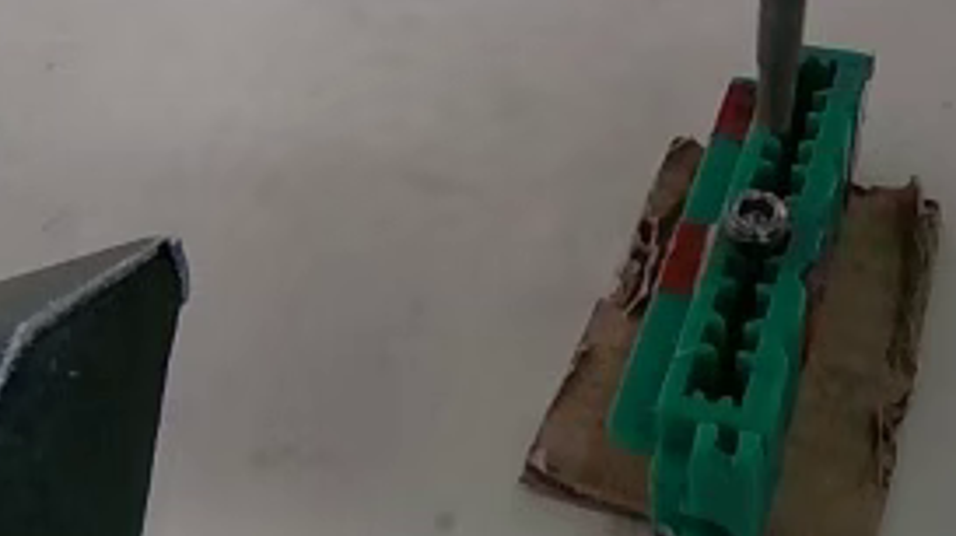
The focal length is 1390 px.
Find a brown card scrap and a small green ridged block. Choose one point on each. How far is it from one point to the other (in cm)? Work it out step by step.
Brown card scrap: pixel (863, 369), depth ≈ 11.2 cm
Small green ridged block: pixel (705, 397), depth ≈ 10.1 cm
Offset across the image ≈ 1.4 cm
Depth offset = 11.2 − 10.1 = 1.1 cm
Straight-line distance = √(offset across the image² + depth offset²) = √(1.4² + 1.1²) = 1.8 cm
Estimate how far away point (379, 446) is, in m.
0.114
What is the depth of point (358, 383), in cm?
11.8
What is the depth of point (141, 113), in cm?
14.5
